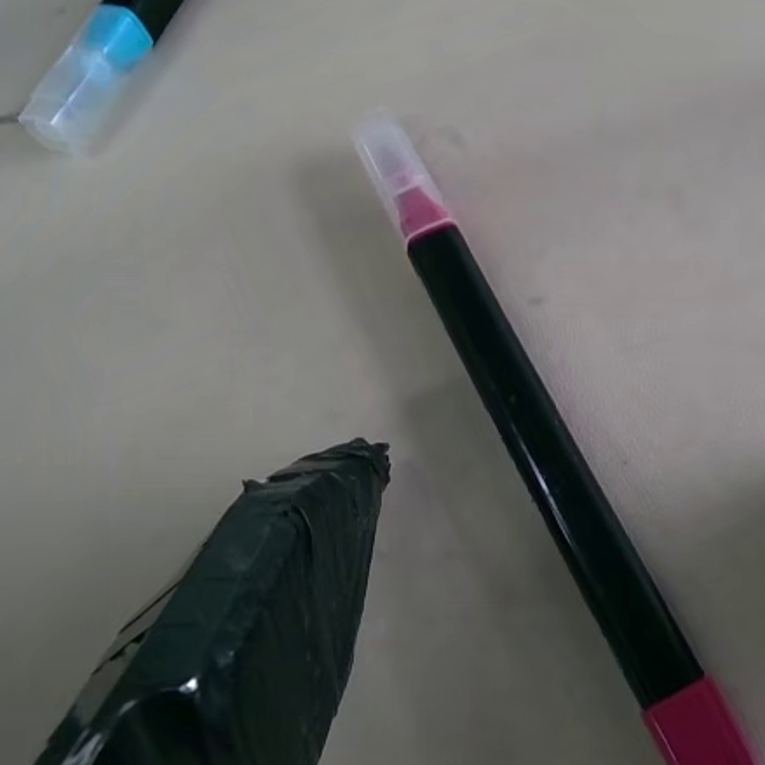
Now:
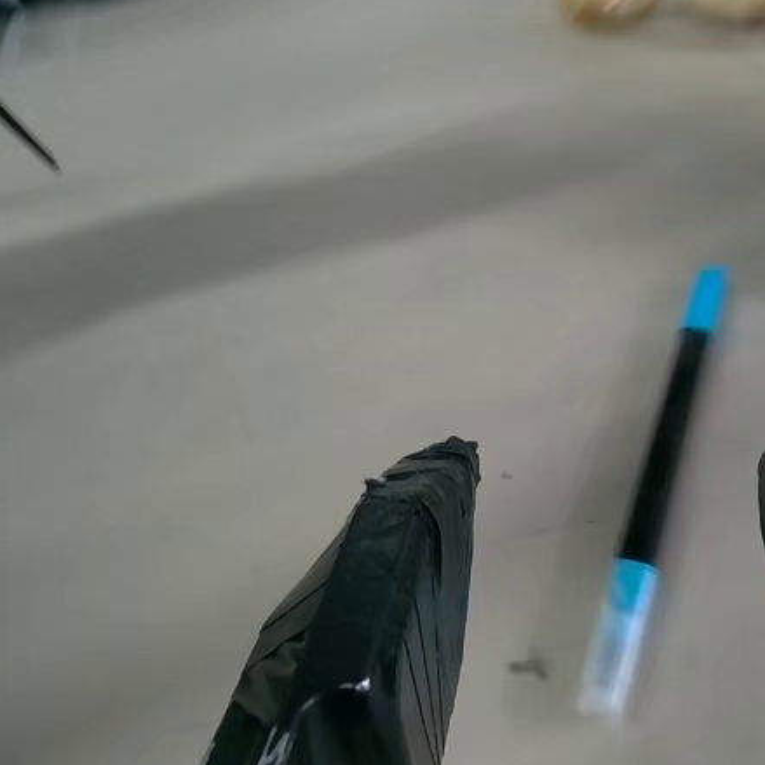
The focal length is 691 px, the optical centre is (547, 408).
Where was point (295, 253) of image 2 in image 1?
out of view
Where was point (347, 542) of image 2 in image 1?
on the gripper
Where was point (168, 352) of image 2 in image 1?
out of view
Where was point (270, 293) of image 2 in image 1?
out of view
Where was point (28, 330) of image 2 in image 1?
out of view
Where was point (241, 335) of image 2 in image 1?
out of view
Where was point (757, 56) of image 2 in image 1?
out of view
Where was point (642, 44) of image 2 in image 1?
out of view
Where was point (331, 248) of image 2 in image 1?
out of view
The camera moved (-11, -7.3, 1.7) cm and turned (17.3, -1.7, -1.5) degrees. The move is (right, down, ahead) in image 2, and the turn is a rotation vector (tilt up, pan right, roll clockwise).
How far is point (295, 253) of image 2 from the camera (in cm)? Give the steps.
Match in image 1: out of view, so can't triangulate
Depth ≈ 25.3 cm
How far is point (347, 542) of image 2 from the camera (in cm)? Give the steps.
Match in image 1: it moves with the camera, so can't triangulate
Depth ≈ 6.9 cm
